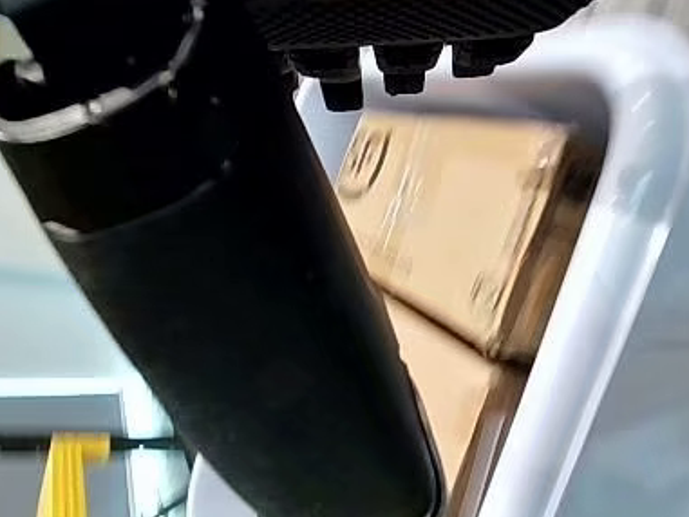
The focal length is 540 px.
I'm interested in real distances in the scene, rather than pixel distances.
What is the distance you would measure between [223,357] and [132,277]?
0.02 meters

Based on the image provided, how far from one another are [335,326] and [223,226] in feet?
0.07

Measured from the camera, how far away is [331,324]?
0.07m

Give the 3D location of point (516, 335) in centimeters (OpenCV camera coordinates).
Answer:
(10.6, 4.7, 33.6)

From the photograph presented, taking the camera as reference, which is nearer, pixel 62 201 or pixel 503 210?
pixel 62 201

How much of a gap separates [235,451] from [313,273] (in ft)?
0.10

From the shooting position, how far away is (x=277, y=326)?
7.0 centimetres

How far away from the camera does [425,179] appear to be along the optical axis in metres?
0.45

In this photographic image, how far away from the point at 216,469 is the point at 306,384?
22 mm

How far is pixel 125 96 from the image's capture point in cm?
5.4

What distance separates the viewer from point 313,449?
83 millimetres

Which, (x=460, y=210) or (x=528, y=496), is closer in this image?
(x=528, y=496)

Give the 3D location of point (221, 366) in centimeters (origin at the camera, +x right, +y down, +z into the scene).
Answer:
(-1.6, 1.4, 7.2)

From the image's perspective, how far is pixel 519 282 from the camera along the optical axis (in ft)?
1.11

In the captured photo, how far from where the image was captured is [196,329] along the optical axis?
0.223 feet

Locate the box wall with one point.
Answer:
[572,319]

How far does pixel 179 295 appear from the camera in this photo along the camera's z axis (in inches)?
2.56
